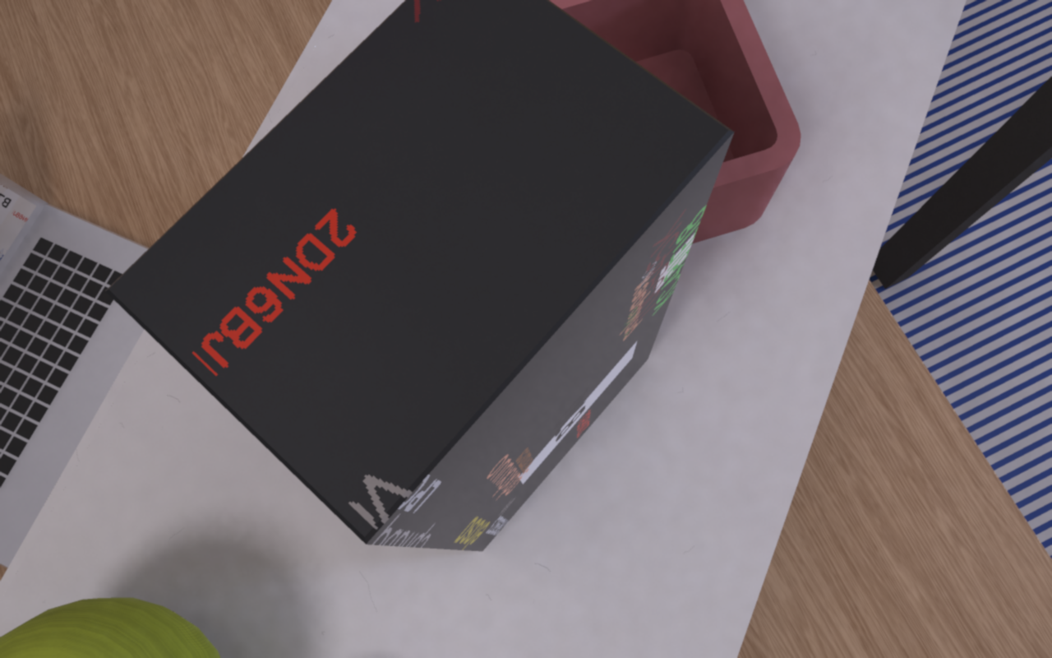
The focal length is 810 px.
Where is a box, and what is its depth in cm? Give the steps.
Location: (438, 264)
Endpoints: (267, 448), (639, 64)
Size in pixels = sqrt((639 - 267)^2 + (448 - 64)^2) = 535 px
True size: about 9.4 cm
Depth = focal length * true size / size in pixels = 810 * 9.4 / 535 = 14.2 cm
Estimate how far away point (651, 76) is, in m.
0.147
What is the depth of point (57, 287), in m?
0.845
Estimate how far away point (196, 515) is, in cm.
30.3
